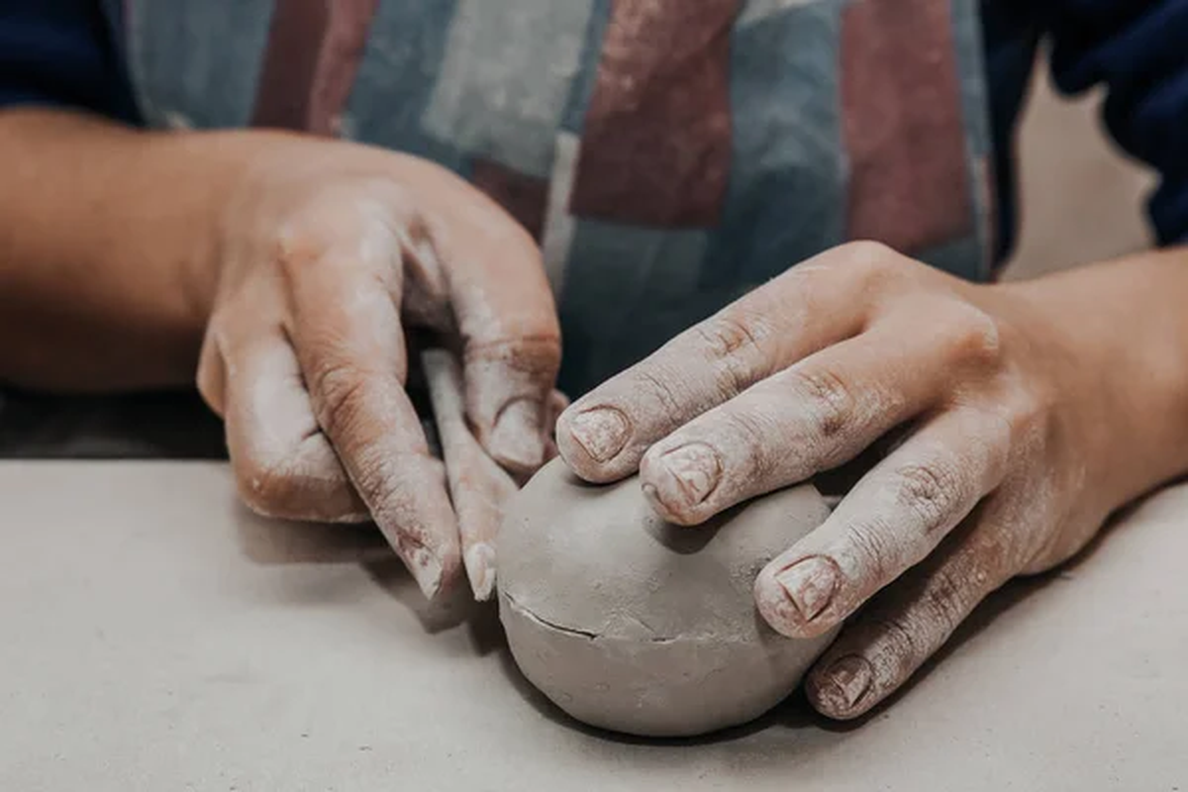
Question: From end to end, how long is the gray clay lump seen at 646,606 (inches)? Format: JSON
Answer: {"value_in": 3.1}

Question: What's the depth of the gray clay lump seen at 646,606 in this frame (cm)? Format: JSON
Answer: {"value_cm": 43.7}

